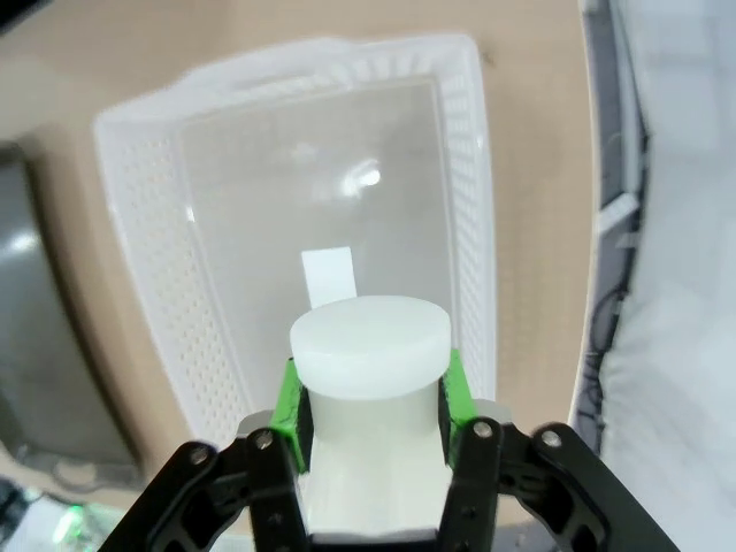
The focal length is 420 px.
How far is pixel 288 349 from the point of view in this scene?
0.33 metres

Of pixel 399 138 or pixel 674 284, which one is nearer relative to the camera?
pixel 399 138

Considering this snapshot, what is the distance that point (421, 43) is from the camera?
0.570ft

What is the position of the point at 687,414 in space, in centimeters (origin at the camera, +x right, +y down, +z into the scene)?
(92.2, 37.3, 91.6)

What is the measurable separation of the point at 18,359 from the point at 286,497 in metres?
0.47

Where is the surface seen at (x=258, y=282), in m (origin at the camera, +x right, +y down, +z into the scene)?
(-0.083, -0.003, 0.304)

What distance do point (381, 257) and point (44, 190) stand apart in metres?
0.30

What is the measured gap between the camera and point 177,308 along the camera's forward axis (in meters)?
0.27

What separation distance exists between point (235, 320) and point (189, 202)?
98mm

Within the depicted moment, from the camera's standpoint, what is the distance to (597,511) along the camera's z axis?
0.08 m

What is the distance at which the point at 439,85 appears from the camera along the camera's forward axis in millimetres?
245

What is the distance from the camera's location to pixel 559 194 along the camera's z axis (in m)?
0.27

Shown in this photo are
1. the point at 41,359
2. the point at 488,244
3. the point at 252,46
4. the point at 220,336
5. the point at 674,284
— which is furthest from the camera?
the point at 674,284

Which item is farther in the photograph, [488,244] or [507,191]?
[507,191]

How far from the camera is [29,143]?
265mm

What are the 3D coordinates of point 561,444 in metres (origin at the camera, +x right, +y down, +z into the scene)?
(0.053, 0.044, 0.101)

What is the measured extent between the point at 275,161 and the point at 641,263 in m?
1.19

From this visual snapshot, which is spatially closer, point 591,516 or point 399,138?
point 591,516

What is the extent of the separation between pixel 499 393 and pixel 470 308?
10.2 cm

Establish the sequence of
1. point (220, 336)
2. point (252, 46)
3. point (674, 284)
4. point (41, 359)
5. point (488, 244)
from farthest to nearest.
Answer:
point (674, 284)
point (41, 359)
point (220, 336)
point (252, 46)
point (488, 244)

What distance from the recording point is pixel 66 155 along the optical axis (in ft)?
0.89

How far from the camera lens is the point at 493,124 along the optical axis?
256 mm

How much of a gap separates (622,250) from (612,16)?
0.70 m
